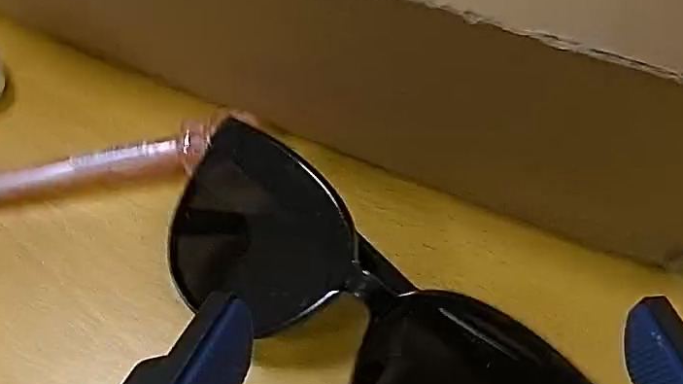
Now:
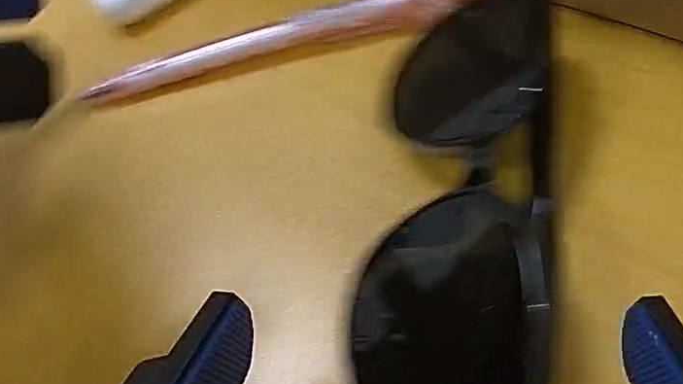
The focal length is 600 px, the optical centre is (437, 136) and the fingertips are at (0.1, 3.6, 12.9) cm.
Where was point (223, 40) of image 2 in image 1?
[17, 171]
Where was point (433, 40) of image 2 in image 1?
[197, 195]
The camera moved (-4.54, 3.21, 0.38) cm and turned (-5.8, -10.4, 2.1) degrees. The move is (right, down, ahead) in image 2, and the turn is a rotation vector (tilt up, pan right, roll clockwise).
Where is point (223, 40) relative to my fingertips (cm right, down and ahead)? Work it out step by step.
Match in image 1: (17, 171)
Lens distortion: too large to triangulate
Depth ≈ 20.9 cm
Right of the camera ≈ -7.9 cm
Down from the camera ≈ -3.5 cm
From the fingertips = (right, down, depth) - fingertips = (-7.9, -3.5, 20.9) - (0.1, 3.6, 12.9) = (-8.0, -7.1, 8.0) cm
Would the fingertips close on that exact spot? no
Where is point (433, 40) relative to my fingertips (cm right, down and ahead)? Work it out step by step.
Match in image 1: (197, 195)
Lens distortion: too large to triangulate
Depth ≈ 17.4 cm
Right of the camera = (x - centre x) * depth / focal length = (433 - 437) * 17.4 / 600 = -0.1 cm
Down from the camera = (y - centre y) * depth / focal length = (40 - 136) * 17.4 / 600 = -2.8 cm
From the fingertips = (right, down, depth) - fingertips = (-0.1, -2.8, 17.4) - (0.1, 3.6, 12.9) = (-0.2, -6.4, 4.5) cm
Would the fingertips close on that exact spot? no
